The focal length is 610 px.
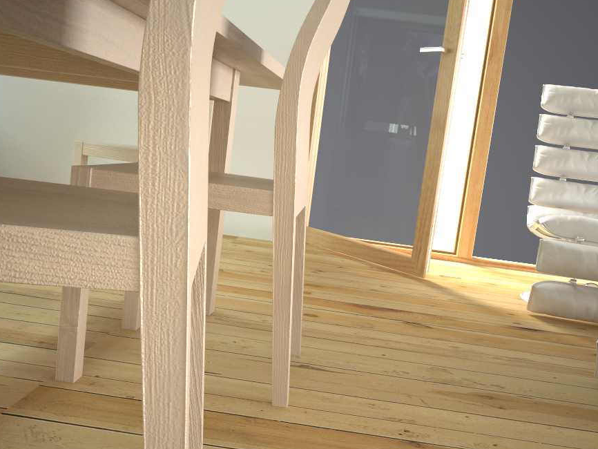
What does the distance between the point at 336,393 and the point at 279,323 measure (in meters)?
0.25

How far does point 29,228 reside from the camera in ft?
1.72

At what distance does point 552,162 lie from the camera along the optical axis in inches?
110

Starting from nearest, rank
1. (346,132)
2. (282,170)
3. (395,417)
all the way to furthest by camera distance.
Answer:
(282,170) < (395,417) < (346,132)

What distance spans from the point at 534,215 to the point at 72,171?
2.14 meters

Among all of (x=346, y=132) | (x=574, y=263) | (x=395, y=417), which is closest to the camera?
(x=395, y=417)

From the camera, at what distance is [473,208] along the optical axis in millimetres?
3312

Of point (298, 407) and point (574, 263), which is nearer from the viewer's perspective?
point (298, 407)

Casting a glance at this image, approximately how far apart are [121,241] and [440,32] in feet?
7.93

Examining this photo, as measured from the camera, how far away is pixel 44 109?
333cm

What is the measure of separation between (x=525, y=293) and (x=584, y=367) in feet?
2.99

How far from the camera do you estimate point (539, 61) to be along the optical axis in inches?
126

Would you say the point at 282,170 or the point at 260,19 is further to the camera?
the point at 260,19

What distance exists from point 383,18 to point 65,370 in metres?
2.28

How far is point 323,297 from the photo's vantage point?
7.25 feet

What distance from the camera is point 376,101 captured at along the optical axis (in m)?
2.94

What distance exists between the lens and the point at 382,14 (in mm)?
2920

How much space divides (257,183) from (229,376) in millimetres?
438

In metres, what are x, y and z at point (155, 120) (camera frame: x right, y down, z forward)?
(-0.12, -0.09, 0.52)

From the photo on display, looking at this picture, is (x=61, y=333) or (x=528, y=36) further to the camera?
(x=528, y=36)

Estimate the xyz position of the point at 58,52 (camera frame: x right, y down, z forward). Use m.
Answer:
(-0.55, -0.39, 1.41)

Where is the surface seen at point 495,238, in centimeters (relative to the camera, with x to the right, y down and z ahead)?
(108, 8, 334)

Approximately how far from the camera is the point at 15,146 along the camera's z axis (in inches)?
133
